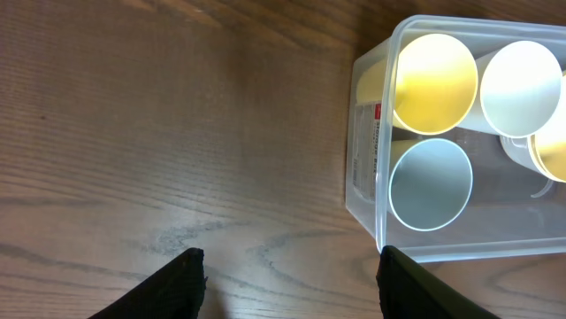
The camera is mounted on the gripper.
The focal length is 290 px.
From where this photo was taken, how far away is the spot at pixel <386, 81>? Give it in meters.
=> Estimated at 0.211 m.
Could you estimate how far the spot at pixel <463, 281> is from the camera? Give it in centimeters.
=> I'd say 36.5 cm.
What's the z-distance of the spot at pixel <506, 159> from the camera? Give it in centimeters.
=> Looks like 34.9 cm.
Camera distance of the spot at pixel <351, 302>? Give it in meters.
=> That's 0.338 m.
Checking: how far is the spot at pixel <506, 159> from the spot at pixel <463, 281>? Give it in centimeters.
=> I'd say 16.3 cm.
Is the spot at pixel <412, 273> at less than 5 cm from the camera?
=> no
